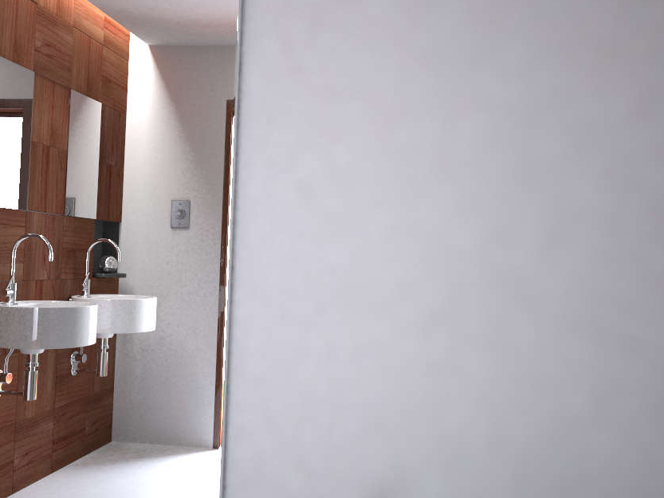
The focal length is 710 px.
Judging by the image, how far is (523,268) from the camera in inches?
55.5

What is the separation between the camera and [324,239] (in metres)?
1.48

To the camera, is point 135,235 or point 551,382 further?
point 135,235

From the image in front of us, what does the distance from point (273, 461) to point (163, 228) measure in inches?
21.3

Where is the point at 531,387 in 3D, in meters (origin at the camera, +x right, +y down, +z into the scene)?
(0.40, 0.28, 1.40)

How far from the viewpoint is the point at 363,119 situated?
1.47 meters

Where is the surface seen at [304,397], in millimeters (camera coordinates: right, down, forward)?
(-56, 307, 1476)

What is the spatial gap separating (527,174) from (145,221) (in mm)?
802

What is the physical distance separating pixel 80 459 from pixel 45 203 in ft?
1.81

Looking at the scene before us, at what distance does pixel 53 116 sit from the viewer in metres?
1.56

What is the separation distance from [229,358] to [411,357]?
0.38 meters

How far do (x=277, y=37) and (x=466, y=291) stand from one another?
667 millimetres

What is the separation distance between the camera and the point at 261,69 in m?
1.51

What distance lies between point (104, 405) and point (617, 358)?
1.06 metres

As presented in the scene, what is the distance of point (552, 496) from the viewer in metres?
1.39

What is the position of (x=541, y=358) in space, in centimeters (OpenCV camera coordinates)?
(42, 22, 140)

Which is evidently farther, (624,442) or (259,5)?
(259,5)

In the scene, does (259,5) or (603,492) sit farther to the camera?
(259,5)

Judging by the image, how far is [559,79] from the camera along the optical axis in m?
1.41

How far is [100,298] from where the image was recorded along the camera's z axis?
1529 mm

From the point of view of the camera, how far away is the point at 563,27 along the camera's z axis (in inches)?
55.3
